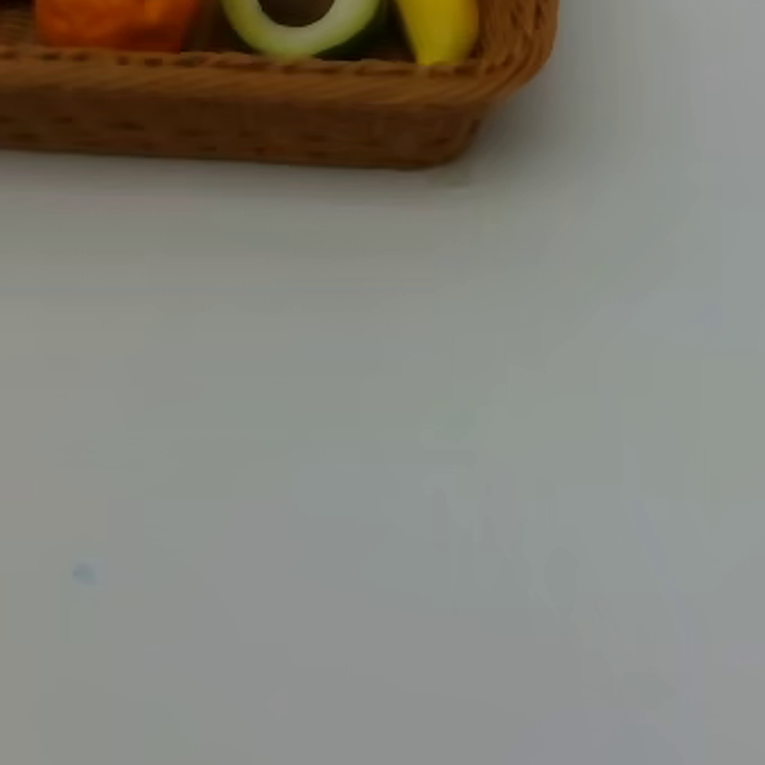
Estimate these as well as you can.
Query: How far forward along the gripper's axis does the fruit basket at [165, 116] sit relative to the gripper's fingertips in millimetres? Roughly is fine. Number only.
Result: 413
Query: Compute the lateral displacement of the fruit basket at [165, 116] from the center of the fingertips. In millimetres, please. Roughly is fine. Number only. Positive means right.
Result: -104
